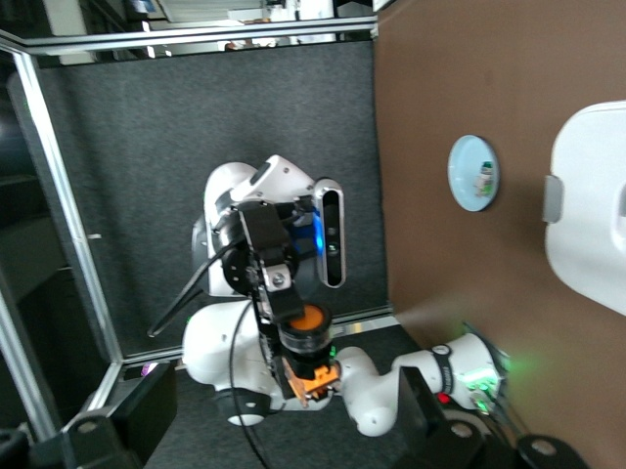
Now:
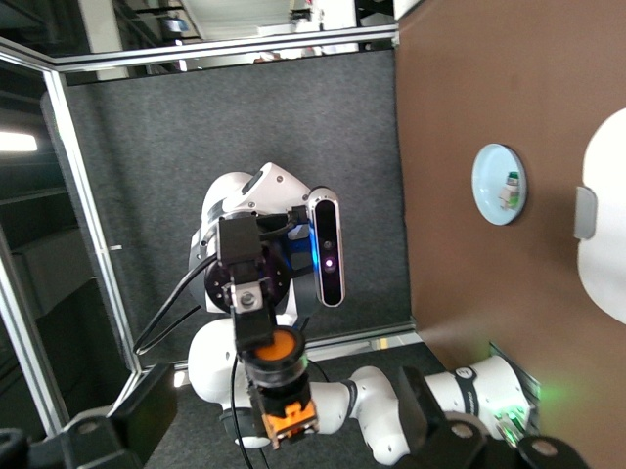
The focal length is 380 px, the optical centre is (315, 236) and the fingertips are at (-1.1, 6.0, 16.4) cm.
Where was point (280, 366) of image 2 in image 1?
[311, 335]
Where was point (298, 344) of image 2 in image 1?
[326, 317]
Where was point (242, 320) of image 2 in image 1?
[274, 298]
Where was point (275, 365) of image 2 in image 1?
[307, 334]
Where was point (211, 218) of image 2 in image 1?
[221, 207]
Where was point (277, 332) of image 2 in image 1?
[306, 307]
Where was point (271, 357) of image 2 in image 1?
[303, 327]
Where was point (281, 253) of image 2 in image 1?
[290, 239]
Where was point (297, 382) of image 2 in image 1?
[325, 349]
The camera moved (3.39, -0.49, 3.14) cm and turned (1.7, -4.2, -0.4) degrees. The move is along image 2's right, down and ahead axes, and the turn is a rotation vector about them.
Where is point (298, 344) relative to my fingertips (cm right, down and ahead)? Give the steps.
Match in image 1: (326, 317)
Lens distortion: small
Corrected for the turn = (326, 317) rotated by (-1.7, 4.2, 0.4) degrees = (354, 329)
Disparity in x = 354 - 298 = 56 px
Pixels from centre = 354 - 315 = 39 px
Depth = (focal length * move right - pixels from centre * move ahead) / disparity = (380 * 3.39 - 39 * 3.14) / 56 = (1288.2 - 122.46) / 56 = 1165.74 / 56 = 20.8 cm
Right of the camera = (x - centre x) * depth / focal length = (298 - 315) * 20.8 / 380 = -0.9 cm
Down from the camera = (y - centre y) * depth / focal length = (344 - 236) * 20.8 / 380 = 5.9 cm
From the fingertips = (right, down, depth) - fingertips = (-0.9, 5.9, 20.8) - (-1.1, 6.0, 16.4) = (0.2, -0.1, 4.4) cm
Between the fingers? no
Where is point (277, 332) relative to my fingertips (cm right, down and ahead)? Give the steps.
Match in image 1: (306, 307)
Lens distortion: small
Corrected for the turn = (306, 307) rotated by (-1.7, 4.2, 0.4) degrees = (333, 319)
Disparity in x = 333 - 277 = 56 px
Pixels from centre = 333 - 315 = 18 px
Depth = (focal length * move right - pixels from centre * move ahead) / disparity = (380 * 3.39 - 18 * 3.14) / 56 = (1288.2 - 56.52) / 56 = 1231.68 / 56 = 22.0 cm
Right of the camera = (x - centre x) * depth / focal length = (277 - 315) * 22.0 / 380 = -2.2 cm
Down from the camera = (y - centre y) * depth / focal length = (332 - 236) * 22.0 / 380 = 5.6 cm
From the fingertips = (right, down, depth) - fingertips = (-2.2, 5.6, 22.0) - (-1.1, 6.0, 16.4) = (-1.1, -0.4, 5.6) cm
Between the fingers? no
